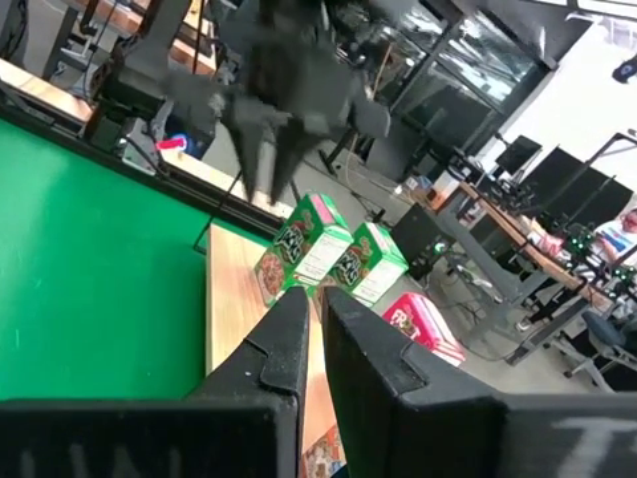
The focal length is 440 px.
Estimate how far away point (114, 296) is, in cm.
43.5
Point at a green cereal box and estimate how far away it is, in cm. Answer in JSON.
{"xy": [312, 240], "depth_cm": 46.4}
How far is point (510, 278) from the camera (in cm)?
320.3
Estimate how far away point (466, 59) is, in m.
4.663
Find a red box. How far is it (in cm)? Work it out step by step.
Position in the image: (412, 314)
Edges: (396, 302), (463, 350)
Size in the image = √((463 − 396)² + (350 − 302)²) = 82 px
True size ≈ 7.6 cm
Distance from the camera = focal length × true size ÷ size in the image = 440 × 7.6 ÷ 82 = 40.8 cm
